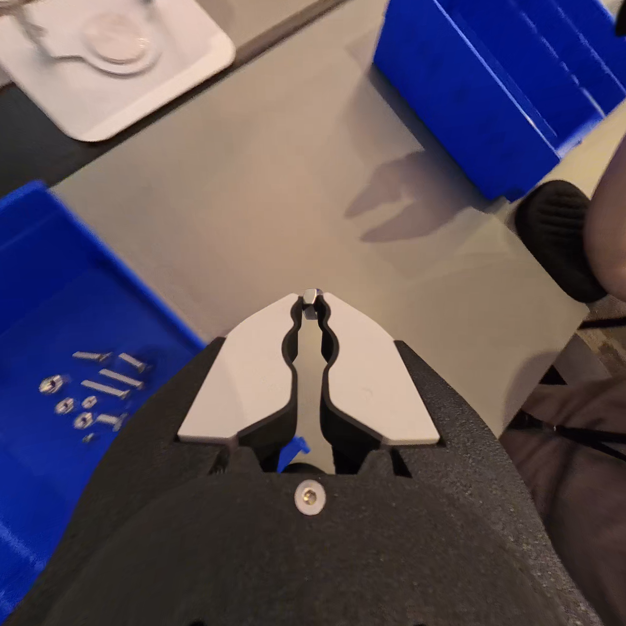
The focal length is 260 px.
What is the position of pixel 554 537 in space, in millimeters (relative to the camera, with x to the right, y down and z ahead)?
(277, 257, 301)

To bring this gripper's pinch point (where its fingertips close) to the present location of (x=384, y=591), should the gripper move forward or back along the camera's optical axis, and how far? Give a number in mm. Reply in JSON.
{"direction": "back", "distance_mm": 105}

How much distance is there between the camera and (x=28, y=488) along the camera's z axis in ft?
0.758

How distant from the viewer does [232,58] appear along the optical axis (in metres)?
0.331

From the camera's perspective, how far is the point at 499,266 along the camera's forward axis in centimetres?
37.4

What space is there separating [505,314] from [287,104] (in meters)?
0.409

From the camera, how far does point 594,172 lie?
16.85 inches

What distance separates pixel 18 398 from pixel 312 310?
0.311 meters

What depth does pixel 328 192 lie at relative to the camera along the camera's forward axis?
0.339 m

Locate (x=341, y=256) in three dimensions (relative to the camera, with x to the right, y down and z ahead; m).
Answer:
(0.036, -0.071, 0.332)

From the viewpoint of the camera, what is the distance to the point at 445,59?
30.1 cm

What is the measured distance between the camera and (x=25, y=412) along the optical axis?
249 millimetres

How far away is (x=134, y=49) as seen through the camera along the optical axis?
0.990ft

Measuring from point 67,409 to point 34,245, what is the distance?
0.498ft

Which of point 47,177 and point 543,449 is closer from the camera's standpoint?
point 47,177

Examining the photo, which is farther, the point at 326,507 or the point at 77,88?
the point at 77,88

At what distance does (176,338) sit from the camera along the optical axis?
28.2 centimetres

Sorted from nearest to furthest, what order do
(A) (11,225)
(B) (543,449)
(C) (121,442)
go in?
(C) (121,442)
(A) (11,225)
(B) (543,449)

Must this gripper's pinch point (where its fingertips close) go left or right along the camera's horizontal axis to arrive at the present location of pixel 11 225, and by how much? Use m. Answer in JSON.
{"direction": "left", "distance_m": 0.219}

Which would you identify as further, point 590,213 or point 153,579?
point 590,213

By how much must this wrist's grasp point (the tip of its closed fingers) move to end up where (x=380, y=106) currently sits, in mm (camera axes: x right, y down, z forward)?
(95, -282, 224)

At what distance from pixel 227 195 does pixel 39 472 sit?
0.335 m

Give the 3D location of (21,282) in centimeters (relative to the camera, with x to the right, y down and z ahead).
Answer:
(-25.4, -2.7, 22.9)

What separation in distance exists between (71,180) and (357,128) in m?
0.347

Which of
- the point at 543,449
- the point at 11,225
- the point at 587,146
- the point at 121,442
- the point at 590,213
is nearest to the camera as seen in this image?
the point at 121,442

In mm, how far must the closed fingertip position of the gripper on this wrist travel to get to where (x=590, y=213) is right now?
421

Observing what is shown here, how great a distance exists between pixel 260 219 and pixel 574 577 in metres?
0.519
